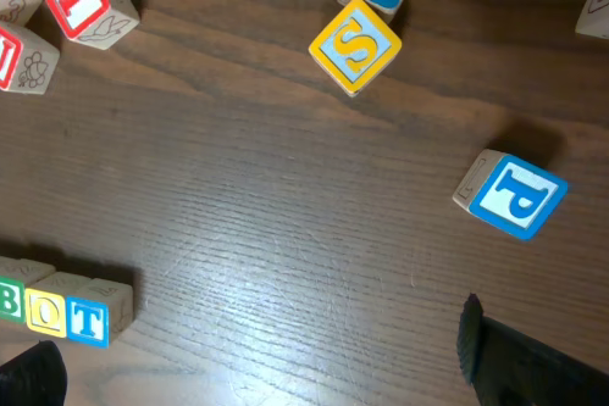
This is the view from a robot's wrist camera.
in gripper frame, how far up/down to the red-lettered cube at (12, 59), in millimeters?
Move the gripper 61 mm up.

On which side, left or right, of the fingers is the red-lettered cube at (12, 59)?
It's left for the red-lettered cube at (12, 59).

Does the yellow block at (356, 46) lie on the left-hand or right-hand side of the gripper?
Pretty sure it's right.

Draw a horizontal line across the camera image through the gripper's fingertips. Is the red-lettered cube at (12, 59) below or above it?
The red-lettered cube at (12, 59) appears above the gripper's fingertips in the camera image.

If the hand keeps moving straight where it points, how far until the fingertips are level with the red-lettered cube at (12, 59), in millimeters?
Approximately 154 mm.

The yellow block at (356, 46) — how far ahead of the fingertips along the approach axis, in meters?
Estimated 0.114 m.

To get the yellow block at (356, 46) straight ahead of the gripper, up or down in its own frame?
Move up.

